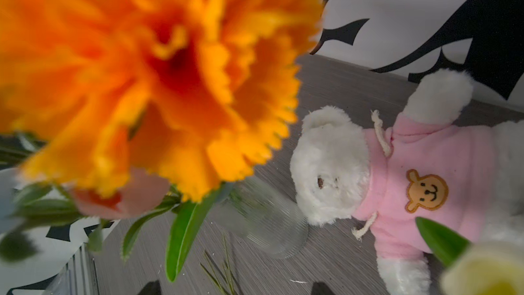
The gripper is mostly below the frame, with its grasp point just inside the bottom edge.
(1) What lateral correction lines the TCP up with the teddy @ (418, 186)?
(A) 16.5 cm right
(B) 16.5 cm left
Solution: (A) 16.5 cm right
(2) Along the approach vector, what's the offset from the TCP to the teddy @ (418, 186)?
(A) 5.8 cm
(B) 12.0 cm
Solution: (B) 12.0 cm
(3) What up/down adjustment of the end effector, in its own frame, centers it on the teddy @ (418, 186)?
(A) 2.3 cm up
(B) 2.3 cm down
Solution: (B) 2.3 cm down
